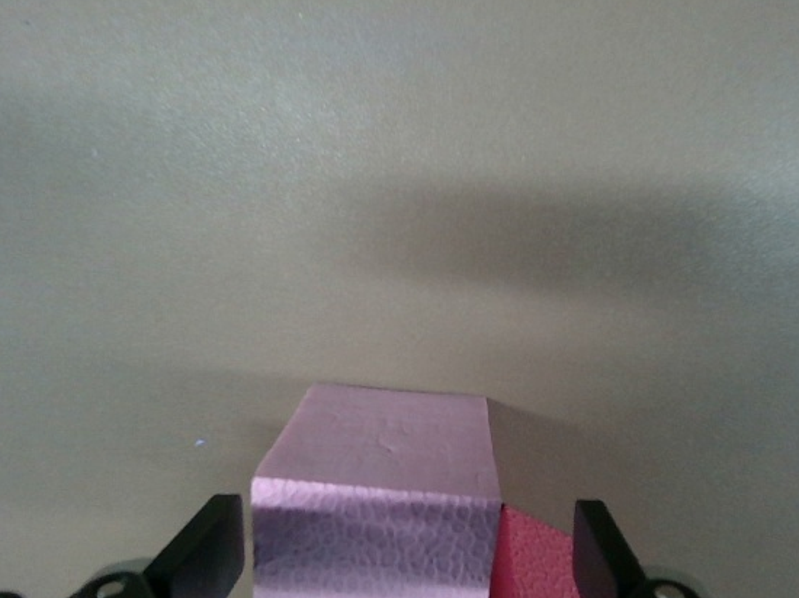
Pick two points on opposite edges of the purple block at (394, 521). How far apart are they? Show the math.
Real size ≈ 5.9 cm
Edges: (253, 521), (497, 521)
Size in pixels = 497 − 253 = 244 px
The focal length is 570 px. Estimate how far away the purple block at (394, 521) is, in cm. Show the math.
Distance = focal length × real size / size in pixels = 570 × 5.9 / 244 = 13.8 cm
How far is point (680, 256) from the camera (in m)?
0.180
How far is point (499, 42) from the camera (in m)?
0.167
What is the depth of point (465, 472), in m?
0.144
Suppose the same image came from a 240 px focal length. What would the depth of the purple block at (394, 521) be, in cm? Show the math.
Distance = focal length × real size / size in pixels = 240 × 5.9 / 244 = 5.8 cm
